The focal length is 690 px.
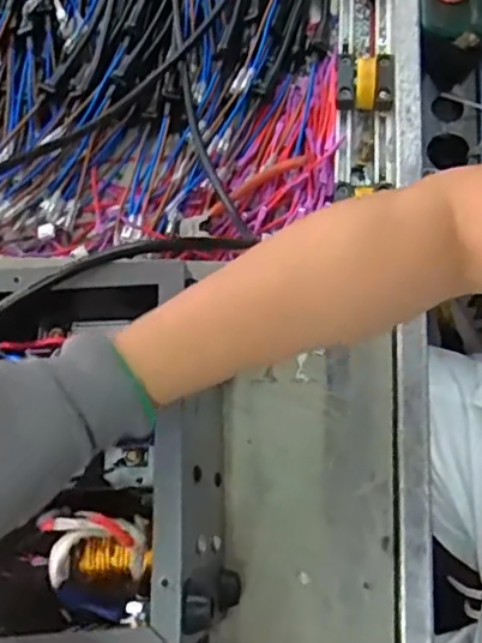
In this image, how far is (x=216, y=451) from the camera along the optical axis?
0.52 m

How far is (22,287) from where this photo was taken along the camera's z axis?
0.41 meters

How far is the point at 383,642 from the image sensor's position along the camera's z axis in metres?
0.47

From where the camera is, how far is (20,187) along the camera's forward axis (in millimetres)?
662

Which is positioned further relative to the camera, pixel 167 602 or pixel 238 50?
pixel 238 50

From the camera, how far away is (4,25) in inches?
26.98

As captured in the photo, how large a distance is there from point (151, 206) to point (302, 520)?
0.32 metres

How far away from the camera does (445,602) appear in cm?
67.9

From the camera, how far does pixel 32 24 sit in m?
0.68

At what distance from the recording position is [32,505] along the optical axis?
28.0 cm

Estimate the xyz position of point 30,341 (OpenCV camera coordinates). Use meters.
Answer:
(-0.128, 0.010, 0.434)

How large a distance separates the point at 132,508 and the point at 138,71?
0.45 metres

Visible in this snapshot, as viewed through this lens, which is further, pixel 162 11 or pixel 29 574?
pixel 162 11

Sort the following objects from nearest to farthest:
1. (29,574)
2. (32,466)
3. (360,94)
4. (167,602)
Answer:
(32,466) → (167,602) → (29,574) → (360,94)

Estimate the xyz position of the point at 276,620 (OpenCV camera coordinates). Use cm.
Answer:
(2.5, 20.0, 48.7)

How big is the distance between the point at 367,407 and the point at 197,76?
37.8cm

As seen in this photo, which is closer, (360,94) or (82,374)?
(82,374)

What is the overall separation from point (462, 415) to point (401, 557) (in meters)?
0.18

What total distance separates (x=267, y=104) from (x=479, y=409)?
356 millimetres

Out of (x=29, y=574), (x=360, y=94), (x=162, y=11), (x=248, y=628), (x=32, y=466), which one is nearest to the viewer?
(x=32, y=466)

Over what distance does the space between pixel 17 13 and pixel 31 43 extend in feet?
0.12

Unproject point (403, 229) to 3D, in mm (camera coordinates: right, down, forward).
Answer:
(82, -47, 342)

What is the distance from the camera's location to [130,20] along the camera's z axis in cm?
68.1
